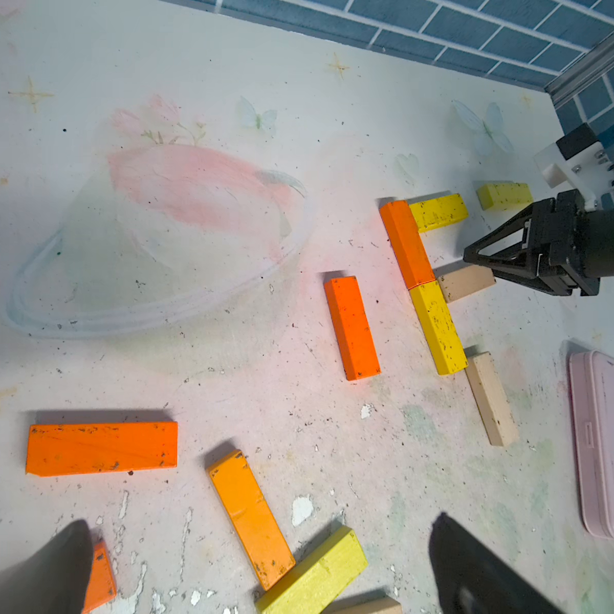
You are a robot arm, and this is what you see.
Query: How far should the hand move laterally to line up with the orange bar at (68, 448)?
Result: Left: 120 millimeters
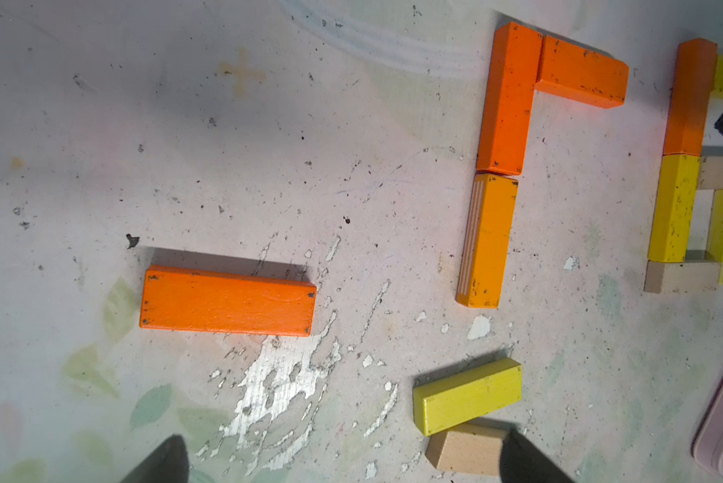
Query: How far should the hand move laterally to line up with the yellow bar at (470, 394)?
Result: Right: 92 millimeters
